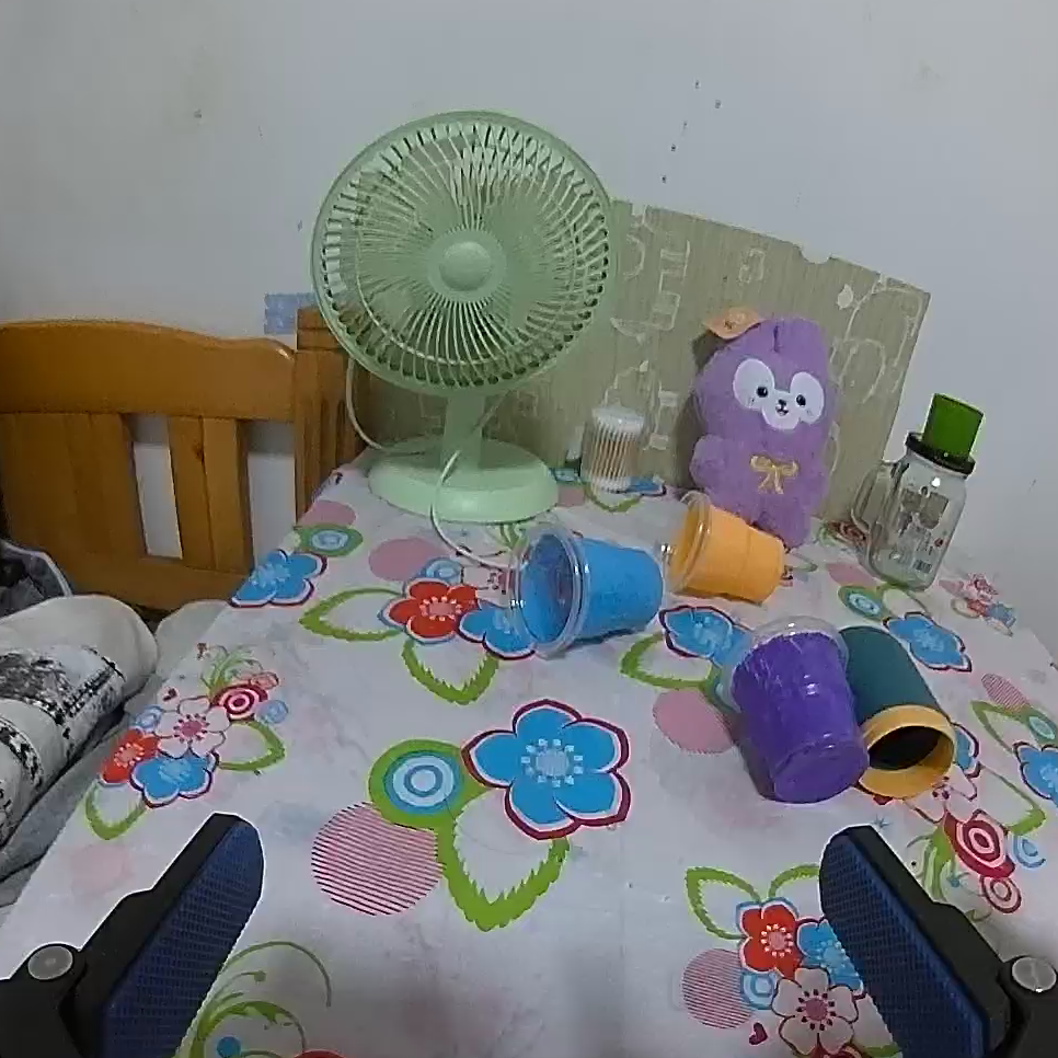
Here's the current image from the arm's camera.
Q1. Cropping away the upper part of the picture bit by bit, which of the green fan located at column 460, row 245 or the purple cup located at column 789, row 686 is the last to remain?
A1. The purple cup.

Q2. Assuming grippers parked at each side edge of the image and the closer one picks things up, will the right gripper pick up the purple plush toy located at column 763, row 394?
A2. Yes.

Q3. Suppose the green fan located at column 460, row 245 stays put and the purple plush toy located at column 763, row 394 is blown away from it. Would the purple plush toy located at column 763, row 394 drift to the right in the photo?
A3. Yes.

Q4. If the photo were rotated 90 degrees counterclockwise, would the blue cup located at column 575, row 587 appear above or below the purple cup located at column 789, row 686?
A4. Below.

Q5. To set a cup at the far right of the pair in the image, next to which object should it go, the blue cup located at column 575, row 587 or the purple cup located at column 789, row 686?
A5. The purple cup.

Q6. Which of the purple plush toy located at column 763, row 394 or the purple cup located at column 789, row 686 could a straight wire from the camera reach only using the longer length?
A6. The purple plush toy.

